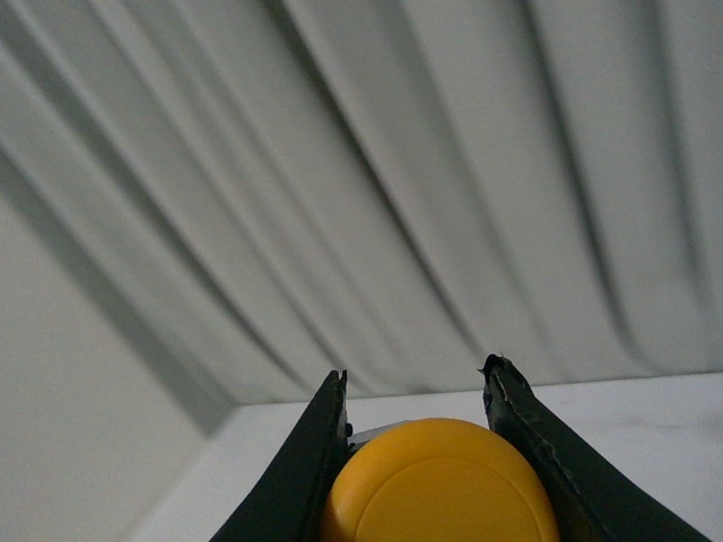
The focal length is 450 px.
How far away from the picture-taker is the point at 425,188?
426 mm

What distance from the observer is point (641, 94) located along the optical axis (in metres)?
0.31

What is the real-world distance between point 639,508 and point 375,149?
1.273ft

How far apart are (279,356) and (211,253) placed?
21.6 centimetres

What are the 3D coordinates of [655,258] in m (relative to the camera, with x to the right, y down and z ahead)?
(0.249, -0.016, 0.379)

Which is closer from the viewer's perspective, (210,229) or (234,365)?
(210,229)

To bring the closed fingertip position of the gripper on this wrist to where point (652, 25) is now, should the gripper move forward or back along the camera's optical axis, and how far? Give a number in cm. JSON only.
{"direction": "forward", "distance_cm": 18.6}

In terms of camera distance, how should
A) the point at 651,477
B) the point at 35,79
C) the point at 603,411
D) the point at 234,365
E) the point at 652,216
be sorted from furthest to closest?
the point at 234,365, the point at 35,79, the point at 603,411, the point at 651,477, the point at 652,216

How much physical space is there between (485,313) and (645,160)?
225 millimetres

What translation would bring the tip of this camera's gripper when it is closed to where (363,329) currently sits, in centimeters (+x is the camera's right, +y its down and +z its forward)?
(-0.6, 5.0, 52.1)

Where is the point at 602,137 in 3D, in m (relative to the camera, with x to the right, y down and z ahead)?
(0.180, -0.104, 0.334)

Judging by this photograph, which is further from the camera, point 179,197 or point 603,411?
point 179,197

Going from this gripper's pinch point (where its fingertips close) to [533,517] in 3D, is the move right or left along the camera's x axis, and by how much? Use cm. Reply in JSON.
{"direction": "right", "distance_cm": 1.8}

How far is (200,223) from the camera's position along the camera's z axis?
61.0cm

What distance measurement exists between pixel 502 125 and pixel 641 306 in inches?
8.65

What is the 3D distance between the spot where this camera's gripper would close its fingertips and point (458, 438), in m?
0.03

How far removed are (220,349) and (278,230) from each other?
1.184ft

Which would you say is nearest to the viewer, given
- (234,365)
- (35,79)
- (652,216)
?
(652,216)

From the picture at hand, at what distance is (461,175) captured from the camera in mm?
407

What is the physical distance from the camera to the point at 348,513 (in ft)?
0.22

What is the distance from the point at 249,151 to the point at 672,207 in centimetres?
39.9

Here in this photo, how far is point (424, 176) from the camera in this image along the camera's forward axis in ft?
1.37

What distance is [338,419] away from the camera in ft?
0.26

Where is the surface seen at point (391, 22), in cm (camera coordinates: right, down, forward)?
(2.2, -19.5, 34.2)

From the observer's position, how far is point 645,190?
34.6cm

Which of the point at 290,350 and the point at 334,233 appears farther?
the point at 290,350

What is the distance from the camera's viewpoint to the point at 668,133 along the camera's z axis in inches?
12.51
